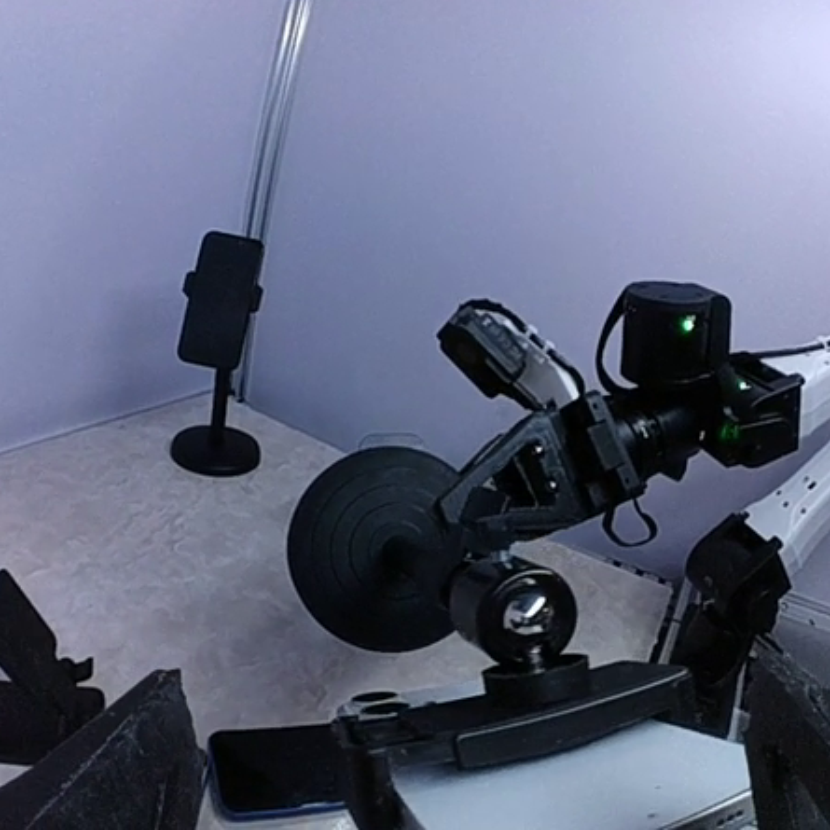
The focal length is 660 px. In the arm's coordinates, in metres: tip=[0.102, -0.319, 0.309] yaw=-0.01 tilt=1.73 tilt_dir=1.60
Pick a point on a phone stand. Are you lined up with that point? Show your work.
Phone stand: pixel (10, 722)
Going straight down, the gripper lands at: (431, 824)
Error right in the image ≈ -0.248 m
Error up in the image ≈ 0.172 m
Image right, in the arm's axes = (cos(yaw), sin(yaw)) = (cos(-0.01), sin(-0.01)) = (1.000, -0.010)
Image up, in the arm's axes = (-sin(yaw), cos(yaw)) = (0.010, 1.000)
Move = error right × image right + error up × image up = -0.248 × (1.000, -0.010) + 0.172 × (0.010, 1.000) = (-0.246, 0.174) m
New position = tip + move = (0.102, -0.319) + (-0.246, 0.174) = (-0.144, -0.145) m
Distance to move = √((-0.246)² + 0.174²) = 0.301 m
Lined up (within 0.02 m)? 0.301 ≥ 0.02, so no
